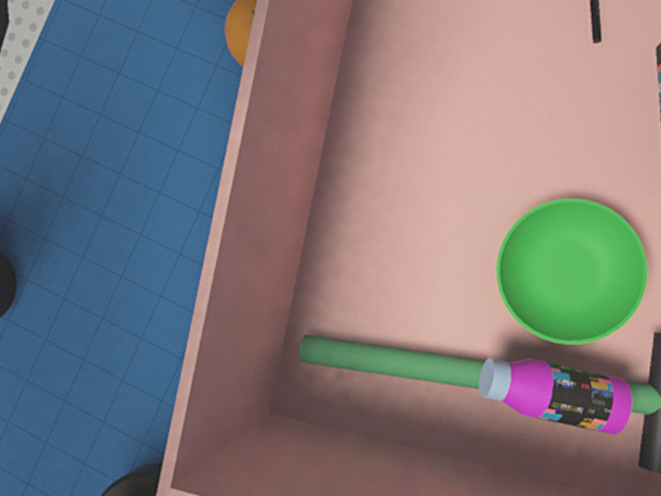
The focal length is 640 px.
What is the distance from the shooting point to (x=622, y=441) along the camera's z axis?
0.529 metres

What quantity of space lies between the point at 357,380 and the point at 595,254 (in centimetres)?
23.2

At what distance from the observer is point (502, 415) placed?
1.794ft

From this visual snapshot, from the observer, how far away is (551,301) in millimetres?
542

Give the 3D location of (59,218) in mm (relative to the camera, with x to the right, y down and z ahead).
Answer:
(-264, -28, 630)

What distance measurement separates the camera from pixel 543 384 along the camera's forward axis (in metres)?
0.464

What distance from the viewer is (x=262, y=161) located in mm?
419

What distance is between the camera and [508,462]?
0.544 m

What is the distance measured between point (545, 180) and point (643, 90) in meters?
0.111

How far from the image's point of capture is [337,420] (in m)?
0.570

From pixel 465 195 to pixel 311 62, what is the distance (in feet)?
0.586

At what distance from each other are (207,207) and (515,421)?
0.339 meters

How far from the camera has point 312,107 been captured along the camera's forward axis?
0.522m

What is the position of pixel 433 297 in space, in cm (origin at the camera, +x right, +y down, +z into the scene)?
(9.1, 4.4, 56.2)

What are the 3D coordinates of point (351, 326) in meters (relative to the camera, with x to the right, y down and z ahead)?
(0.019, 0.071, 0.573)

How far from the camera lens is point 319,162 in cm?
58.6
